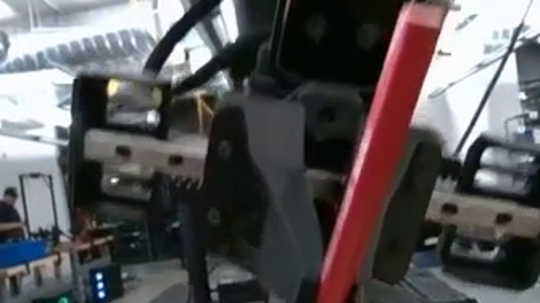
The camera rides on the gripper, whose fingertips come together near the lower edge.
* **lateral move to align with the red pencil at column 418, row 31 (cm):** right 2.1
